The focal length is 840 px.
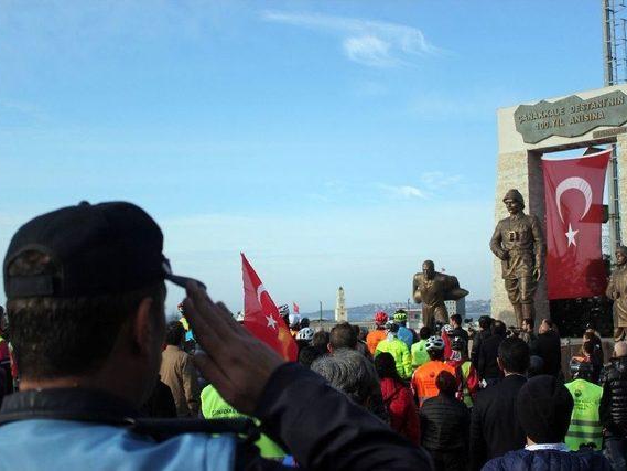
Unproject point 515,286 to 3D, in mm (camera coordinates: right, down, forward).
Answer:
(3883, 976, 16071)

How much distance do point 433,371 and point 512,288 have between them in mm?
9186

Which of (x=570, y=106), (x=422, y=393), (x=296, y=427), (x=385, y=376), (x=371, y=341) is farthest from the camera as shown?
(x=570, y=106)

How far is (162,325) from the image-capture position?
1.41 metres

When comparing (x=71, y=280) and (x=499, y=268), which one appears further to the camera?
(x=499, y=268)

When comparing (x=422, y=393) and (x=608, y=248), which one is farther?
(x=608, y=248)

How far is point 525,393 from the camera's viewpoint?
4.26 metres

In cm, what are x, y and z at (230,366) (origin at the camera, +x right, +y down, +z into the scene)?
(-13, 21, 131)

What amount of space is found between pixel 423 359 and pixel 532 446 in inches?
222

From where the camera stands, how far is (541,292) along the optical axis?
70.1ft

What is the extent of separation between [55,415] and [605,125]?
2019 cm

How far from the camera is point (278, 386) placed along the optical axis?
1.27 m

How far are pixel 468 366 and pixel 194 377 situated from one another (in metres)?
2.84

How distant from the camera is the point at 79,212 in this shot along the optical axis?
4.41 feet

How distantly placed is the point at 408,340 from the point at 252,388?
9966 millimetres

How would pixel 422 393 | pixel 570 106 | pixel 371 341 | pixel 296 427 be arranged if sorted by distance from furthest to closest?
1. pixel 570 106
2. pixel 371 341
3. pixel 422 393
4. pixel 296 427

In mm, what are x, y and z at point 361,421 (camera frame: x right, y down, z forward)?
(70, 270, 1212)

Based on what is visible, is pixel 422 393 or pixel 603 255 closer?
pixel 422 393

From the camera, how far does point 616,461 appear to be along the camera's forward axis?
25.5ft

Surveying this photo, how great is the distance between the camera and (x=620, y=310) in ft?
50.5

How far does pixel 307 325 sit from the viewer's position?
1179 cm

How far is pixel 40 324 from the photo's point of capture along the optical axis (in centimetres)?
132

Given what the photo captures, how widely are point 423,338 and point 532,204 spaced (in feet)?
37.9
